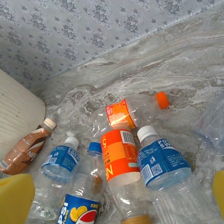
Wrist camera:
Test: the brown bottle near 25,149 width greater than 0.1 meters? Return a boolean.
false
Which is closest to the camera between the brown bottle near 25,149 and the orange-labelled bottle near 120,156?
the orange-labelled bottle
